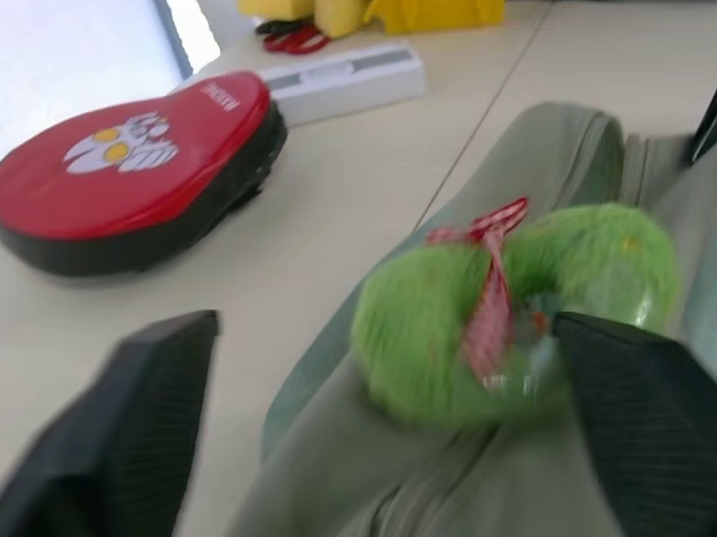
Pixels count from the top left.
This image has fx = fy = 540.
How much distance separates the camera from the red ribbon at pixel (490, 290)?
12.9cm
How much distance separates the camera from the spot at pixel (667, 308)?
12.0cm
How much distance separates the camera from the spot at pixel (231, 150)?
40.7cm
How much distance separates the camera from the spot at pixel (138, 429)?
6.3cm
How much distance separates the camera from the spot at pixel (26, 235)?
36.3cm
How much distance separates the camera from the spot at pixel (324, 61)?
57.6cm
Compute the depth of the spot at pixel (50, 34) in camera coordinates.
73.3cm
